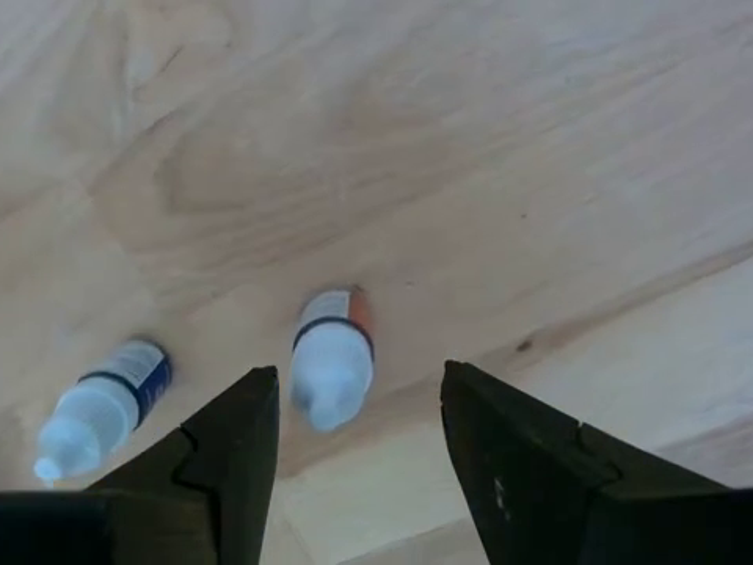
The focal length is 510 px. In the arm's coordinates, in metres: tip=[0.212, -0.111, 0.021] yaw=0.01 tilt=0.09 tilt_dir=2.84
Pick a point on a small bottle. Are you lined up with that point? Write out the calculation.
Small bottle: pixel (333, 350)
Where the gripper would land: (355, 376)
Gap right in the image ≈ -0.005 m
Gap up in the image ≈ 0.007 m
Image right, in the arm's axes = (cos(yaw), sin(yaw)) = (cos(0.01), sin(0.01)) = (1.000, 0.010)
Image up, in the arm's axes = (-sin(yaw), cos(yaw)) = (-0.010, 1.000)
Move = gap right · image right + gap up · image up = -0.005 · (1.000, 0.010) + 0.007 · (-0.010, 1.000) = (-0.005, 0.007) m
Target = tip + move = (0.212, -0.111) + (-0.005, 0.007) = (0.207, -0.104) m
Length of the move = √((-0.005)² + 0.007²) = 0.009 m
Lined up (within 0.02 m)? 0.009 < 0.02, so yes
